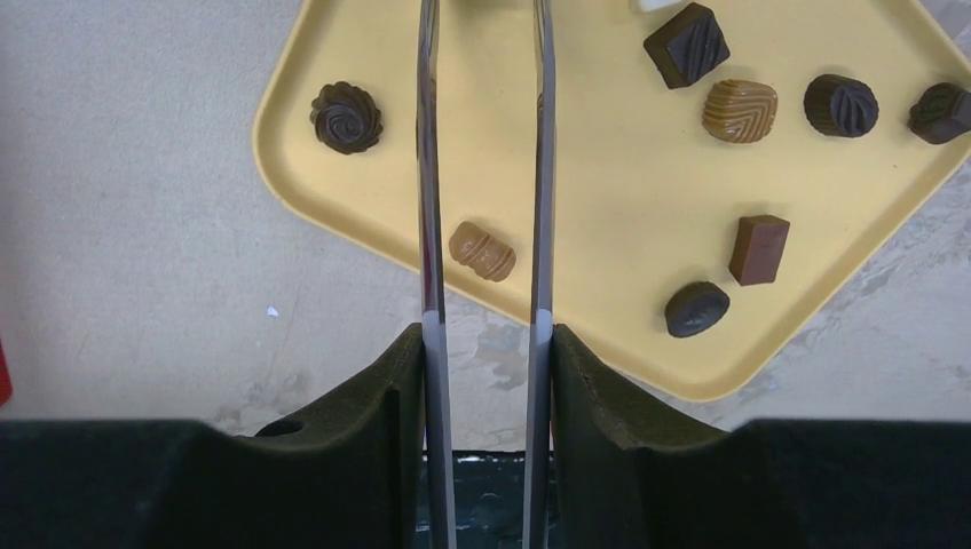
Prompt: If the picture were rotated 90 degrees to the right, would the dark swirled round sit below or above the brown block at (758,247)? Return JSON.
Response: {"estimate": "above"}

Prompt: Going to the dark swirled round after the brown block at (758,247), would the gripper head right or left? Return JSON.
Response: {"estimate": "left"}

